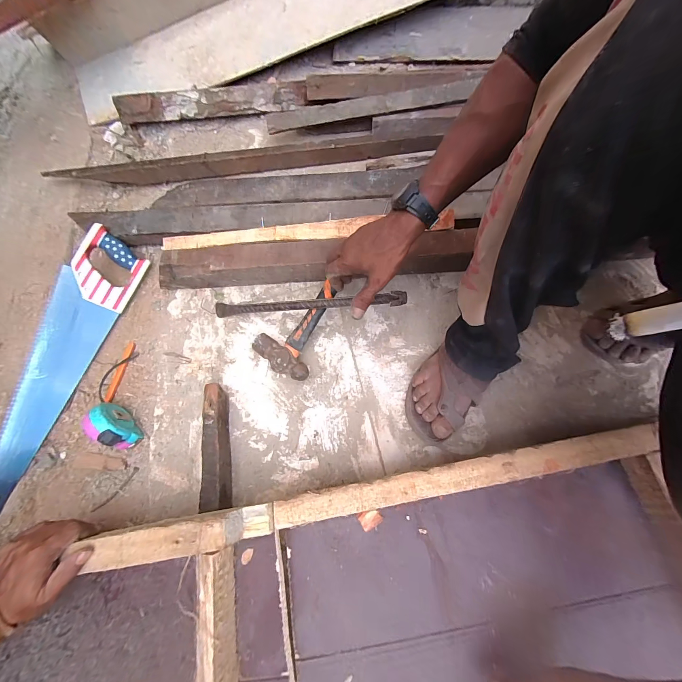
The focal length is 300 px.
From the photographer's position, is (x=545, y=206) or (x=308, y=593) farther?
(x=308, y=593)

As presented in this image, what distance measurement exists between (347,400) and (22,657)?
0.56 meters

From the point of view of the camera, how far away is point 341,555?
1.393 feet

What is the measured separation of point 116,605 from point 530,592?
0.55m

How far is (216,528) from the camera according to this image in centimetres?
36.1

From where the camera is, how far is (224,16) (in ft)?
2.40

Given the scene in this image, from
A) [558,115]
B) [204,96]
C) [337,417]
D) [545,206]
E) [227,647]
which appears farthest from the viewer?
[204,96]

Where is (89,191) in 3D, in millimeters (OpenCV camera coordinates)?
(-577, -342, 690)

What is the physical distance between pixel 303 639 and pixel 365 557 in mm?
124

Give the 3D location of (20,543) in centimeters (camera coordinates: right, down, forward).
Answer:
(-39.7, 25.1, 37.3)

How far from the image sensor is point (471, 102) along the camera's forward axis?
0.32m

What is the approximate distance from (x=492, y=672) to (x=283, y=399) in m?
0.45

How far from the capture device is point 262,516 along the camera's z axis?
393mm

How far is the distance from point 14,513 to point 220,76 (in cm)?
102.3

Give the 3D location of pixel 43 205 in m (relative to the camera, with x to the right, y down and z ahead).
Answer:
(-0.677, -0.309, 0.684)

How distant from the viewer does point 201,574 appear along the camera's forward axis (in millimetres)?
367

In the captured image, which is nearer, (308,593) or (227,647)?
(227,647)

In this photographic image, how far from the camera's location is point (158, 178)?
68.2 centimetres

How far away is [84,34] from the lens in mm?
701

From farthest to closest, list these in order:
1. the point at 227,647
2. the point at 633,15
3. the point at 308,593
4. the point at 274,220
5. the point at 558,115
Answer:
the point at 274,220 → the point at 308,593 → the point at 227,647 → the point at 558,115 → the point at 633,15

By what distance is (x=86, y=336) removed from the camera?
0.58 metres

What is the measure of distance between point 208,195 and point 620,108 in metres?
0.66

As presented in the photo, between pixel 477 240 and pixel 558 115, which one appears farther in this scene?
pixel 477 240
